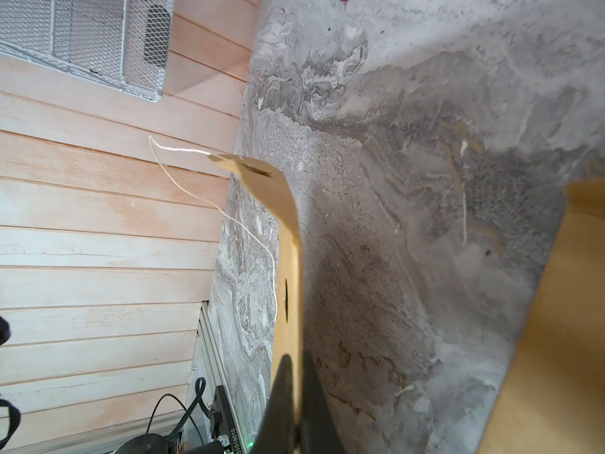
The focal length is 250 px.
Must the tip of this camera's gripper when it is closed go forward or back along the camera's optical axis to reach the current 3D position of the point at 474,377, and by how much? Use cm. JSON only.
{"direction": "forward", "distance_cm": 2.3}

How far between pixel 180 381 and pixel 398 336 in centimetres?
67.1

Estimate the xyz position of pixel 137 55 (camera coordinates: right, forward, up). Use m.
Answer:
(-0.229, 0.344, 0.222)

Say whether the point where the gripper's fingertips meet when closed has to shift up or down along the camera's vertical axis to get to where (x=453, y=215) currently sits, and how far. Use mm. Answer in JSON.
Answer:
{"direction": "up", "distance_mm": 55}

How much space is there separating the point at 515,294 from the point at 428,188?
0.062 m

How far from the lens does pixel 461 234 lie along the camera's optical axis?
12.8 centimetres

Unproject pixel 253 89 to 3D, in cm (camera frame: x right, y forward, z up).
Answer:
(-8.5, 42.8, 21.9)

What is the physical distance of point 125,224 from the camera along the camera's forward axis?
18.69 inches

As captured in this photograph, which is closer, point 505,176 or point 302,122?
point 505,176

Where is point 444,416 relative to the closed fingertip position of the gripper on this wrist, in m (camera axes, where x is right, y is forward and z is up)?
(0.071, 0.032, -0.038)

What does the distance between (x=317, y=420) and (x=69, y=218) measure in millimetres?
552

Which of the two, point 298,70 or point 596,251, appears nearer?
point 596,251

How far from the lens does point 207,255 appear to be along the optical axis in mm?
567

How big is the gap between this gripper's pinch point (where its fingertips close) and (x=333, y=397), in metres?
0.126

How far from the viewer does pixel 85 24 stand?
336 millimetres

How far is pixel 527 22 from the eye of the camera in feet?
0.369

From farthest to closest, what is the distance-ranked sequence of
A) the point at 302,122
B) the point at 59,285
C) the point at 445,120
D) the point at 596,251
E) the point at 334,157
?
the point at 59,285 → the point at 302,122 → the point at 334,157 → the point at 445,120 → the point at 596,251

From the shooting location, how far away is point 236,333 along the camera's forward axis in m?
0.387

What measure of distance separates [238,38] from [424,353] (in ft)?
1.773

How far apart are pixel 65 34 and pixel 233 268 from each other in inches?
14.90

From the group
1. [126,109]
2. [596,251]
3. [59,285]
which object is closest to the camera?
[596,251]

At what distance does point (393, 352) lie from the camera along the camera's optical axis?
15.6 centimetres

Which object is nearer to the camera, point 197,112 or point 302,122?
point 302,122

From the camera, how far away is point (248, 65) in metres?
0.456

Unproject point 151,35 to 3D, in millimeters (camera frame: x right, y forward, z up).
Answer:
(-208, 342, 246)

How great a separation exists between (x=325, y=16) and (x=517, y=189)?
241 millimetres

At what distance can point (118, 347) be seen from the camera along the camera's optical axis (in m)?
0.541
